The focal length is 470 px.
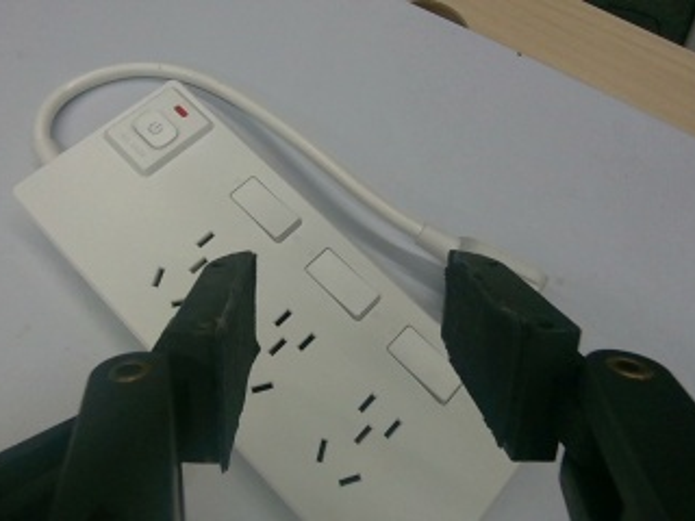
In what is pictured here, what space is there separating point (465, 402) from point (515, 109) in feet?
0.54

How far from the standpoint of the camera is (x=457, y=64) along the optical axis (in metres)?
0.27

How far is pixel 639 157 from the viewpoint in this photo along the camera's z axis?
10.34 inches

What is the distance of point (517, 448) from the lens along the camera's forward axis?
0.263 feet

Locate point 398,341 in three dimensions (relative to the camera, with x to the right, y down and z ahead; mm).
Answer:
(19, 31, 182)

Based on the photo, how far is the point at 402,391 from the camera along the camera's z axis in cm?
17.6

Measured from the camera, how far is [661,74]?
32.3 cm

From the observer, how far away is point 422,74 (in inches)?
10.27

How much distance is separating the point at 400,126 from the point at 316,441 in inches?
6.32

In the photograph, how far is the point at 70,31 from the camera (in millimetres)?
236

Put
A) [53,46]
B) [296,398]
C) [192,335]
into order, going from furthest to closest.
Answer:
[53,46], [296,398], [192,335]

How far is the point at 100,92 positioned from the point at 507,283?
0.22 meters

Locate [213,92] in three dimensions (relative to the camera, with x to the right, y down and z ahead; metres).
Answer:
(-0.066, -0.083, 0.228)

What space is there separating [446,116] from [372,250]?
89mm

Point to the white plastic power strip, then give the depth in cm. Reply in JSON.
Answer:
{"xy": [318, 376], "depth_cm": 17.3}

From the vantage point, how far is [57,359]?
0.596 ft

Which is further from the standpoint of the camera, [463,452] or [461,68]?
[461,68]

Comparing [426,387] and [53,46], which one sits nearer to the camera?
[426,387]
